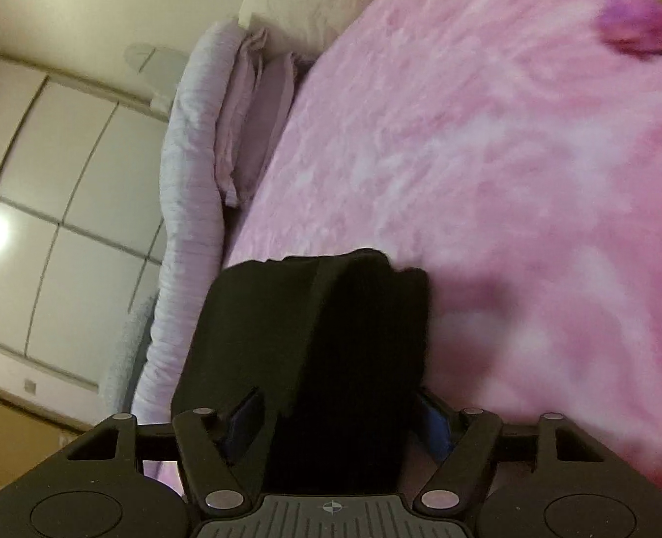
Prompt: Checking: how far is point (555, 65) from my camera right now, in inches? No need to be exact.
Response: about 5 inches

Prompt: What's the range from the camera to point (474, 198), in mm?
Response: about 166 millimeters

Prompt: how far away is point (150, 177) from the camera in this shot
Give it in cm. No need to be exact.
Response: about 190 centimeters

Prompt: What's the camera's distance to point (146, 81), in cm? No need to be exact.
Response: about 158 centimeters

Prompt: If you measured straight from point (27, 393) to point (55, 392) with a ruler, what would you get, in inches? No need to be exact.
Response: about 9 inches

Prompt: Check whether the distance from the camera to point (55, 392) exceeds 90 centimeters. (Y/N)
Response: Y

